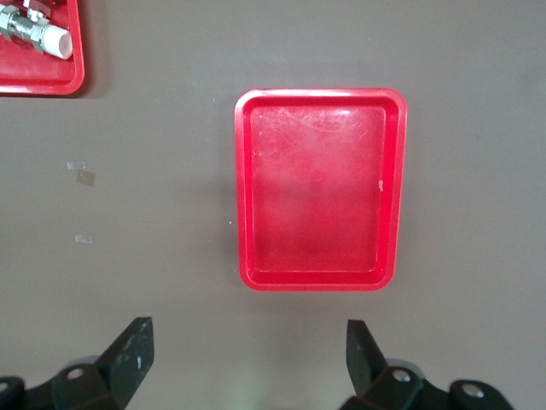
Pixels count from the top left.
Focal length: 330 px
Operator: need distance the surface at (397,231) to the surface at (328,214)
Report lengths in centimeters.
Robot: 12.6 centimeters
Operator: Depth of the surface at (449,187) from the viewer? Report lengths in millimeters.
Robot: 553 millimeters
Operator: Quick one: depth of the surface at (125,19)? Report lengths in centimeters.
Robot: 50.4 centimeters
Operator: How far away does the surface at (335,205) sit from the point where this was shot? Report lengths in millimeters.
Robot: 564 millimeters
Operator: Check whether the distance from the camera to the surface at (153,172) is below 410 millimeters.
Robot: Nope
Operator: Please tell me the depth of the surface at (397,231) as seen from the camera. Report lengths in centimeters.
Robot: 57.2 centimeters
